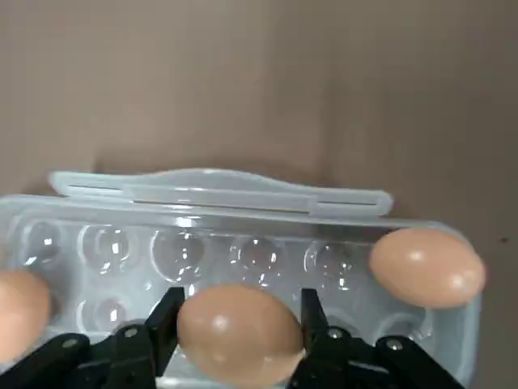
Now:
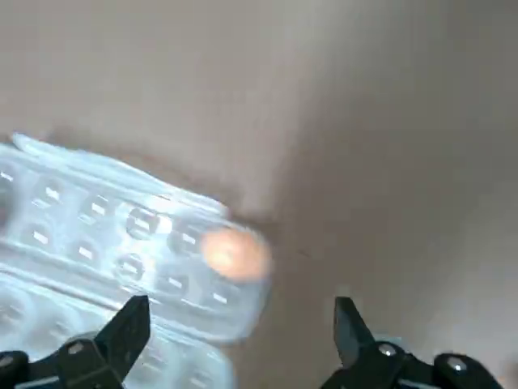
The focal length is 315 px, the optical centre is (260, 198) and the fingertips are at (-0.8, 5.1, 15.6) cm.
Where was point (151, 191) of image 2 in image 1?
[267, 206]
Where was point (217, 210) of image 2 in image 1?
[378, 206]
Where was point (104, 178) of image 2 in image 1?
[190, 204]
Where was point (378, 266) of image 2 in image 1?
out of view
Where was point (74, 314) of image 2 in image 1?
out of view
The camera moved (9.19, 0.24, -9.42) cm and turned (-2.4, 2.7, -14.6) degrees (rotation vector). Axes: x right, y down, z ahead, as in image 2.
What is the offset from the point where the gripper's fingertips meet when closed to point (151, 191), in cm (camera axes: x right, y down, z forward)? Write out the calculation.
Match in image 1: (267, 206)
Lens distortion: small
Corrected for the turn = (267, 206) rotated by (2.4, -2.7, 14.6) degrees = (252, 193)
Shift in x = 252 - 151 = 101 px
Pixels from centre = 252 - 260 = -8 px
Depth = (focal length * move right - pixels from centre * move ahead) / shift = (315 * 9.19 - (-8) * (-9.42)) / 101 = (2894.85 - 75.36) / 101 = 2819.49 / 101 = 27.9 cm
Right of the camera = (x - centre x) * depth / focal length = (151 - 260) * 27.9 / 315 = -9.7 cm
Down from the camera = (y - centre y) * depth / focal length = (191 - 198) * 27.9 / 315 = -0.6 cm
Offset = (right, down, depth) - fingertips = (-9.7, -0.6, 27.9) - (-0.8, 5.1, 15.6) = (-8.9, -5.7, 12.3) cm
Between the fingers? no
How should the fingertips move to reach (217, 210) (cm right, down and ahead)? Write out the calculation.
Match in image 1: (378, 206)
Lens distortion: small
Corrected for the turn = (378, 206) rotated by (2.4, -2.7, 14.6) degrees = (357, 220)
Shift in x = 357 - 217 = 140 px
Pixels from centre = 357 - 260 = 97 px
Depth = (focal length * move right - pixels from centre * move ahead) / shift = (315 * 9.19 - 97 * (-9.42)) / 140 = (2894.85 - (-913.74)) / 140 = 3808.59 / 140 = 27.2 cm
Right of the camera = (x - centre x) * depth / focal length = (217 - 260) * 27.2 / 315 = -3.7 cm
Down from the camera = (y - centre y) * depth / focal length = (210 - 198) * 27.2 / 315 = 1.0 cm
Offset = (right, down, depth) - fingertips = (-3.7, 1.0, 27.2) - (-0.8, 5.1, 15.6) = (-2.9, -4.1, 11.6) cm
Between the fingers? no
